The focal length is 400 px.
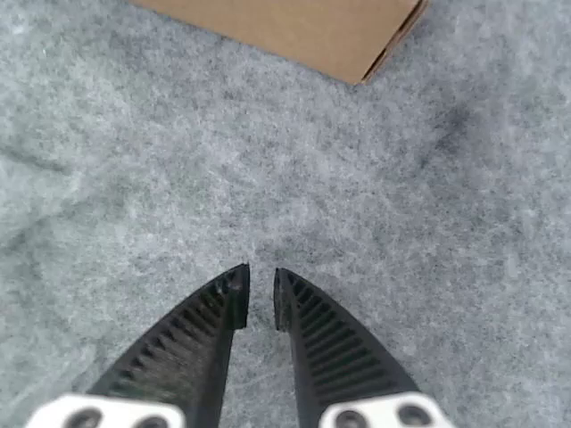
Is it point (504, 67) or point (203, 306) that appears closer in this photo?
point (203, 306)

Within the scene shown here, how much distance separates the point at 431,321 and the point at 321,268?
45 millimetres

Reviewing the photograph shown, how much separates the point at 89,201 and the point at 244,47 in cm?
7.7

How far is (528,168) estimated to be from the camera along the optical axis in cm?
15.7

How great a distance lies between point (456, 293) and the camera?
150 mm

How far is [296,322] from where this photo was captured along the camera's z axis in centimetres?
10.6

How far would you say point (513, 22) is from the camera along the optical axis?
0.161 m

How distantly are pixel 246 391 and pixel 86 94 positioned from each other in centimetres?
11.6

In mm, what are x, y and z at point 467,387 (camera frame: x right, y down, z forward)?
(64, 63, 148)

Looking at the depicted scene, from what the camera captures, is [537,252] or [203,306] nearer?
[203,306]

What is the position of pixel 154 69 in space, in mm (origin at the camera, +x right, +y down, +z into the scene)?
(-49, -52, 143)

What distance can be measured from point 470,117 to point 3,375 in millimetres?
186

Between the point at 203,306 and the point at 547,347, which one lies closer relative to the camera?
the point at 203,306

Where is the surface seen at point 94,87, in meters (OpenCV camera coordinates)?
(-0.069, -0.044, 0.139)

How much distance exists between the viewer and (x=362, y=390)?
0.272 ft

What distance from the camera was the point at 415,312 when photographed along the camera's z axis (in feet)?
0.484

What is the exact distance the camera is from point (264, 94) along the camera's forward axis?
0.148m

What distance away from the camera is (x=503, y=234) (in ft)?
0.504

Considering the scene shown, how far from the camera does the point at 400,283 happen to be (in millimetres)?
148

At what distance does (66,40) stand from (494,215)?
0.551ft

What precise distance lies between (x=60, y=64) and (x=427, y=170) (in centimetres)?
13.7
